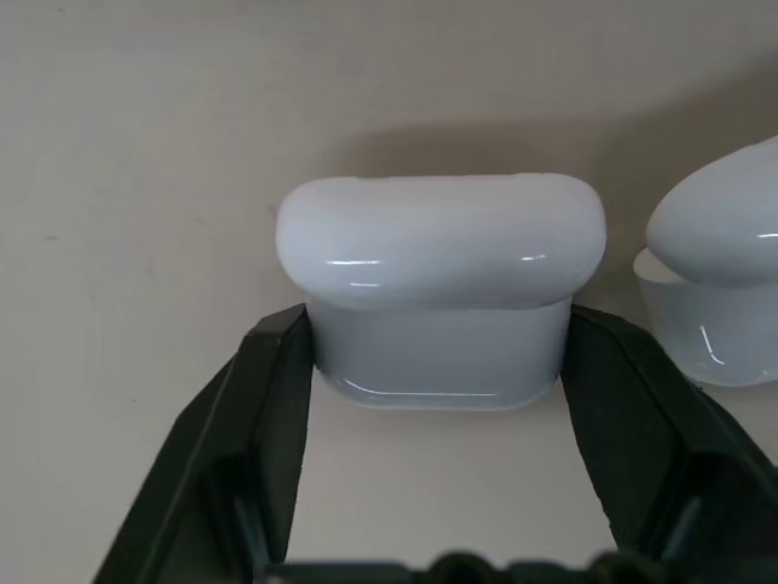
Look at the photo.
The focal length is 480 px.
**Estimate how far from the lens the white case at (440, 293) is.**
2.9 inches.

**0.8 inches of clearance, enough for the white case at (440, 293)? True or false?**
False.

